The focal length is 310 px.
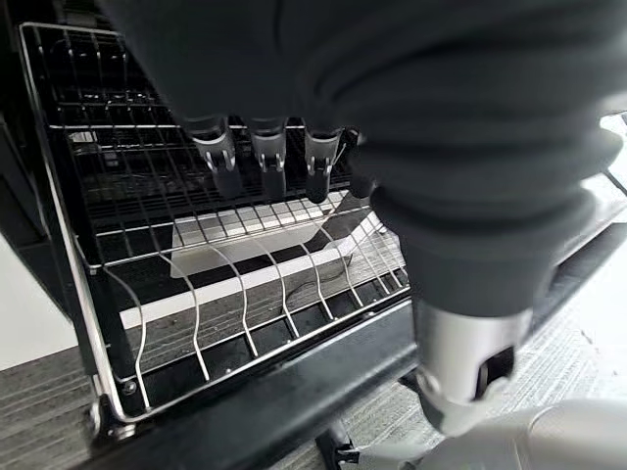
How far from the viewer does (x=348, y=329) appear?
6.62 inches

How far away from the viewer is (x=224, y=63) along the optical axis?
6.6 centimetres

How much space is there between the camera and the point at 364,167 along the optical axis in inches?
2.61

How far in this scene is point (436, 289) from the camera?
0.231ft

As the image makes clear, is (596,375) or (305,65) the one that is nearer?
(305,65)

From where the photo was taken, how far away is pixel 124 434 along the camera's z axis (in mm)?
127

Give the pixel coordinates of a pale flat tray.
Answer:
(255, 235)

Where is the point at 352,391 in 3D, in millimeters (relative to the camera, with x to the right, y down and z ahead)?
(17, 71, 158)

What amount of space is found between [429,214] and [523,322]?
0.040 metres

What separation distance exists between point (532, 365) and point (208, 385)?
1.177 meters

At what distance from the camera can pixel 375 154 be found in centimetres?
6.2

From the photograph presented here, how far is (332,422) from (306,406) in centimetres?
2.1

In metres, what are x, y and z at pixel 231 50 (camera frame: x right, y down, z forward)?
(-0.018, -0.041, 0.062)

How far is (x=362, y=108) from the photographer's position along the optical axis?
58 mm

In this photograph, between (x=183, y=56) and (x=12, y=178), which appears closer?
(x=183, y=56)

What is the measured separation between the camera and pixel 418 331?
8.7cm

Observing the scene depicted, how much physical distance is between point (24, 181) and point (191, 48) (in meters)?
0.281

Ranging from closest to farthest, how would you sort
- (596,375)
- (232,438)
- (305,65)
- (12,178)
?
(305,65)
(232,438)
(12,178)
(596,375)
